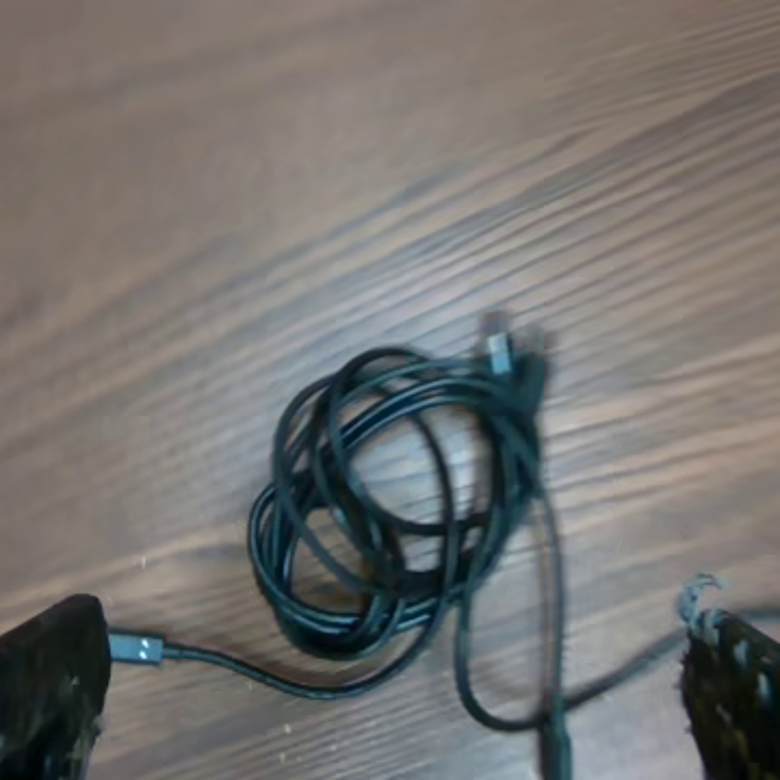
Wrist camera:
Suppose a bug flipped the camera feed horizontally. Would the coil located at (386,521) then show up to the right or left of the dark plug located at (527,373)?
Right

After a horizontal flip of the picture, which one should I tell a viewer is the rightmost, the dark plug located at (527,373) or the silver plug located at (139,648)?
The silver plug

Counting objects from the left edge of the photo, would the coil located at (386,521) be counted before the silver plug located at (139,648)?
No

